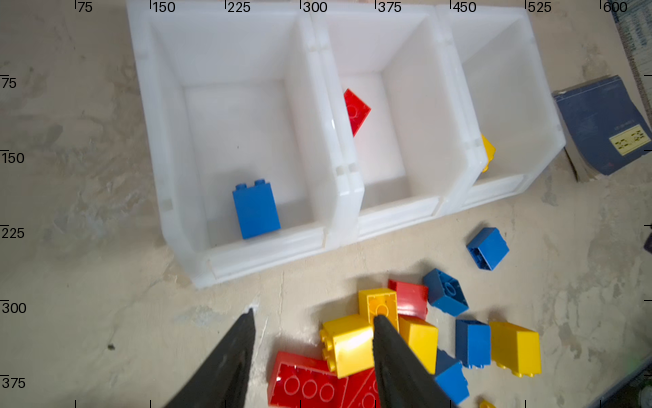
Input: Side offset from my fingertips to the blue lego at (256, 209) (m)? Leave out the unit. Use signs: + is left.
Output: +0.046
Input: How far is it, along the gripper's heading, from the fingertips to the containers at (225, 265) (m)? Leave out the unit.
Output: 0.073
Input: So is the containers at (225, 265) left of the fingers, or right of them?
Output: left
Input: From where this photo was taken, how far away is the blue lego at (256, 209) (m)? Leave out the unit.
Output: 0.190
